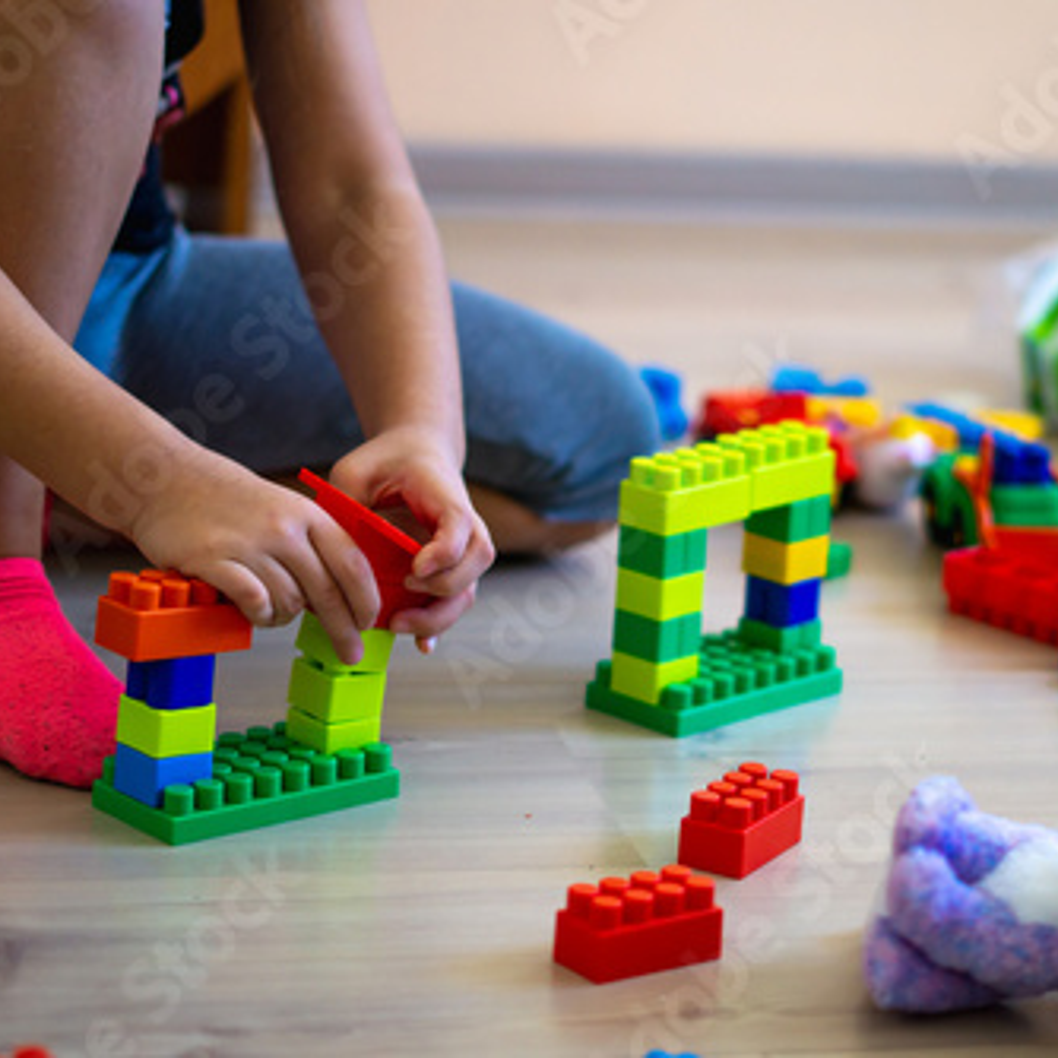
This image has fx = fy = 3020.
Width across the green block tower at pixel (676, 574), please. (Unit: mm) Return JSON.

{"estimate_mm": 96}

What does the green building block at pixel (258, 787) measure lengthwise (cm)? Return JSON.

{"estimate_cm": 12.2}

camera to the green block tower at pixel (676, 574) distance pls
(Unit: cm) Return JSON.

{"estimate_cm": 134.6}

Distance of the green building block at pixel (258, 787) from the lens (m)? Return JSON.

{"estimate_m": 1.233}

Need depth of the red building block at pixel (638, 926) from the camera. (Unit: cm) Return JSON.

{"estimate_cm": 112.9}

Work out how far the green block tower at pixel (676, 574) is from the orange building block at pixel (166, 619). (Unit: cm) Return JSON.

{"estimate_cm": 26.0}

